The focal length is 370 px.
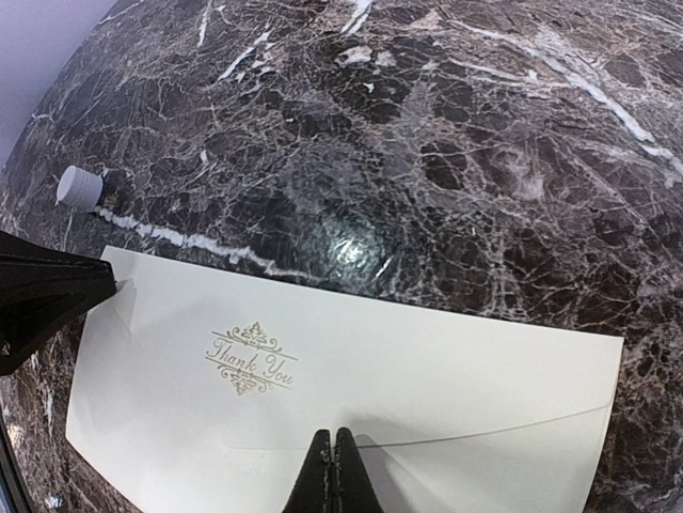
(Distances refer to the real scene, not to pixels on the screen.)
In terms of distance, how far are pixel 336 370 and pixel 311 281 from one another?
30mm

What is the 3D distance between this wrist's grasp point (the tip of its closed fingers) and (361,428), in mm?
9

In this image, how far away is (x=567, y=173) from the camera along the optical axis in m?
0.094

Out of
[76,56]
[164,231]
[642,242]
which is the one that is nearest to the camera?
[642,242]

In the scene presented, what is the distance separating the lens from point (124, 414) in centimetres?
13.3

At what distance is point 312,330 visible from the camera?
11.2 cm

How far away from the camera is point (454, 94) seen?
0.118 meters

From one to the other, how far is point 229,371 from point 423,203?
8.5 cm

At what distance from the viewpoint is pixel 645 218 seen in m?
0.080

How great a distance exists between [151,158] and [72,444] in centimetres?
16.3

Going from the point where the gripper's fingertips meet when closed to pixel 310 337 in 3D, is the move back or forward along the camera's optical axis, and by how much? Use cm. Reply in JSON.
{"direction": "forward", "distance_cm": 1.8}

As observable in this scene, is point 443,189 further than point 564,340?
Yes

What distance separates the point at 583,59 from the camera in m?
0.101

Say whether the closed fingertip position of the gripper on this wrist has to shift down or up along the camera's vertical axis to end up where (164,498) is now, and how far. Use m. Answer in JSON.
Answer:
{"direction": "down", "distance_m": 0.043}

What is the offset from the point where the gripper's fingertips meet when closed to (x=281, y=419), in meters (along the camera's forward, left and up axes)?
(0.013, 0.016, 0.001)

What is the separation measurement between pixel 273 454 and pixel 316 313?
48 mm

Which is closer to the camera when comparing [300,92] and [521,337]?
[521,337]

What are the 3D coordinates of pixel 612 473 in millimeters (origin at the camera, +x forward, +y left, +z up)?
(65, -74, -57)

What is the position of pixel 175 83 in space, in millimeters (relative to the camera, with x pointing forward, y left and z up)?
(196, 97, 108)

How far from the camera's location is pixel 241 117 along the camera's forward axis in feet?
0.516

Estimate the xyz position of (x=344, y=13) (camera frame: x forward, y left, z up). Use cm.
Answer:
(15.5, -0.6, 12.2)

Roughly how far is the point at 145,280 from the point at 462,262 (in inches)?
5.15

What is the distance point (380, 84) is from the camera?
0.132 m

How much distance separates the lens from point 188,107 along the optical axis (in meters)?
0.179

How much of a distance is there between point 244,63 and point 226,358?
0.483ft

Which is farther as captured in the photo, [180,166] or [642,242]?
[180,166]

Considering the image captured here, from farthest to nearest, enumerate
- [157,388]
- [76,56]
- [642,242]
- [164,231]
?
[76,56]
[164,231]
[157,388]
[642,242]
